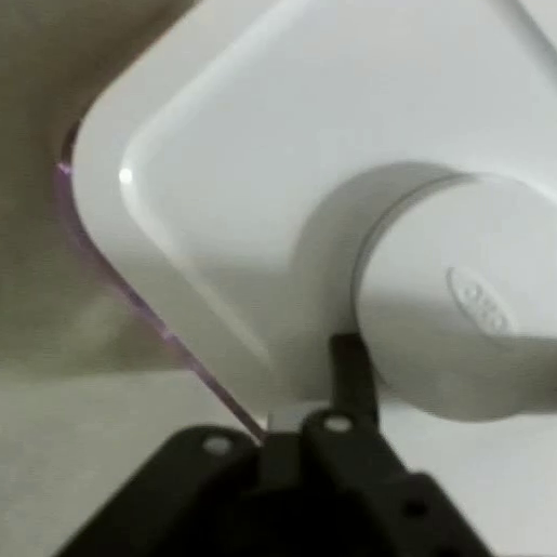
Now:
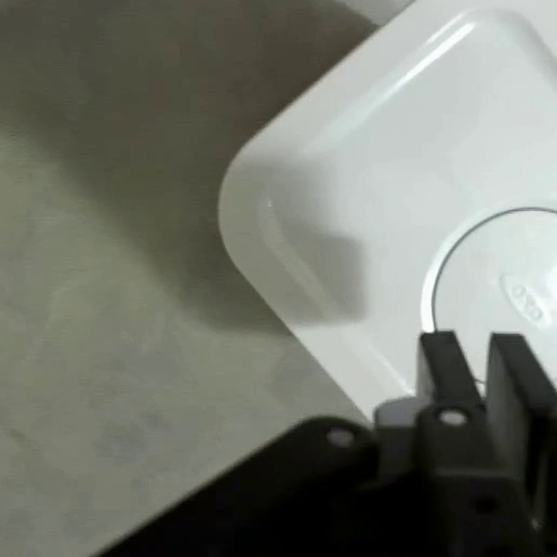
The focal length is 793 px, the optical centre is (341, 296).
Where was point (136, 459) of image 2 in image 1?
out of view
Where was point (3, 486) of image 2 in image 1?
out of view
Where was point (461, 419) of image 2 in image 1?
on the gripper
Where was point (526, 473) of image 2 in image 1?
on the gripper
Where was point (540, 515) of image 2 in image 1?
on the gripper
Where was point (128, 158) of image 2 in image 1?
out of view
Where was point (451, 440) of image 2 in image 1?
on the gripper
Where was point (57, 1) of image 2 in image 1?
out of view
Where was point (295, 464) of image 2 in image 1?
on the gripper
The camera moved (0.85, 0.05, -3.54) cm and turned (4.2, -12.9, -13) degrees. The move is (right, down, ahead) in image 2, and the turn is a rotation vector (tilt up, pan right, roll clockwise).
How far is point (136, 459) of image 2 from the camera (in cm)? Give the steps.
In image 1: out of view, so can't triangulate
Depth: about 38.3 cm
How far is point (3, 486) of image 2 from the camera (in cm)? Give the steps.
In image 1: out of view, so can't triangulate
Depth: about 37.9 cm
